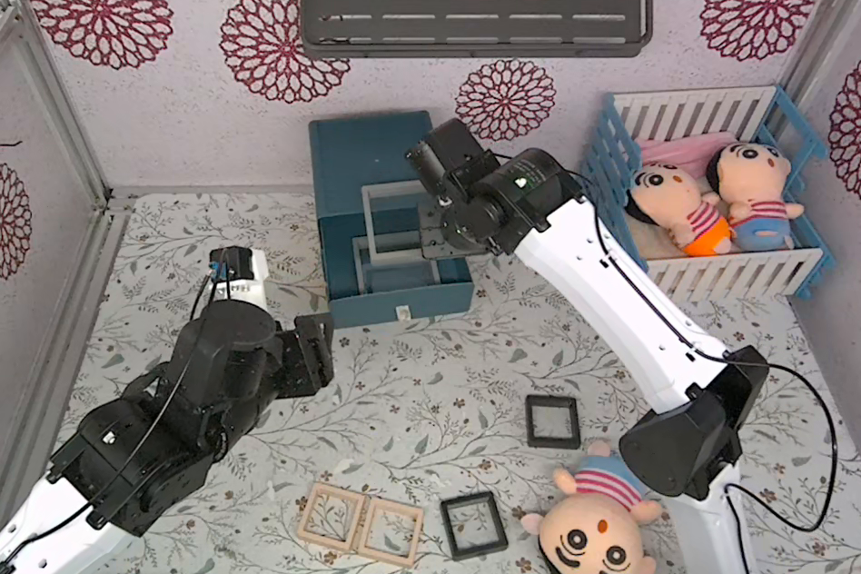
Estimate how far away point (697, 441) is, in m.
0.507
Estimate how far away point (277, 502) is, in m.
0.881
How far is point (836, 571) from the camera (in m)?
0.830
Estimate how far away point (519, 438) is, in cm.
93.3
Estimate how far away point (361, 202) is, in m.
0.860
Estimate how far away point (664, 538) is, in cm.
85.0
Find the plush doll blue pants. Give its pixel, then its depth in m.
(750, 177), 1.039 m
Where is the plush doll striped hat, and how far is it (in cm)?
(588, 536), 76.4 cm
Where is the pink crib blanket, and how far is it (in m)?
(698, 151), 1.140 m
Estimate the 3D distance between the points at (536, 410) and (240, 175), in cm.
69.0
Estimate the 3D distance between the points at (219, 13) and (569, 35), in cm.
51.5
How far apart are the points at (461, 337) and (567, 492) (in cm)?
28.4
